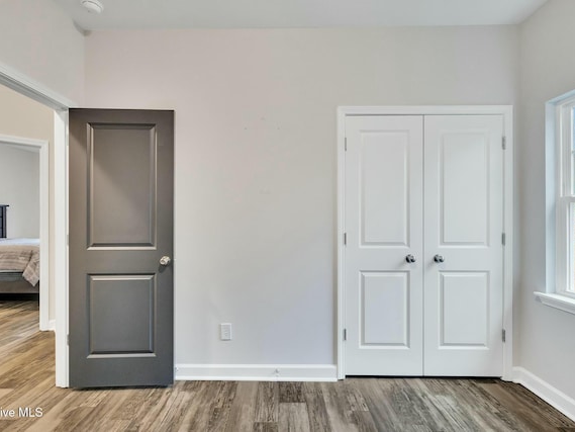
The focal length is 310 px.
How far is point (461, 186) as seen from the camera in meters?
2.43

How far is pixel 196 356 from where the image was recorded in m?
2.38

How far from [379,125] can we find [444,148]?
514mm

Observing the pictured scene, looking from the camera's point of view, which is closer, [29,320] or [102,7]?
[102,7]

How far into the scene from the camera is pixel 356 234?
2.42m

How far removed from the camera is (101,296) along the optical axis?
2.23 meters

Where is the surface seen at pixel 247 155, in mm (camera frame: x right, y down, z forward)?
(-313, -466, 2404)

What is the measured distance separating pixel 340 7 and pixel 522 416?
114 inches

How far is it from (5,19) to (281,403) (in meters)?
2.82

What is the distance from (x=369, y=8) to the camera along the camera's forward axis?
7.23 feet

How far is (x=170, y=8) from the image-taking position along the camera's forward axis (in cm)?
214

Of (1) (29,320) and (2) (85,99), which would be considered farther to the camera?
(1) (29,320)

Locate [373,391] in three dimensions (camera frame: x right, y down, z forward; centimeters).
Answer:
(61, 124, 226)

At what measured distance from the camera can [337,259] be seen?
7.90 ft

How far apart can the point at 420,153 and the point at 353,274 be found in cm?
105

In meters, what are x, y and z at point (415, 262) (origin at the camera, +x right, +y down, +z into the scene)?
(0.97, 0.35, 2.42)

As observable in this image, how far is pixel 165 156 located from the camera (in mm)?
2255

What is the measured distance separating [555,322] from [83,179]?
3.39 meters

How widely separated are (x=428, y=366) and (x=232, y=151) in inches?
87.0

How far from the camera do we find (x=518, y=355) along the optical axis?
2.44m
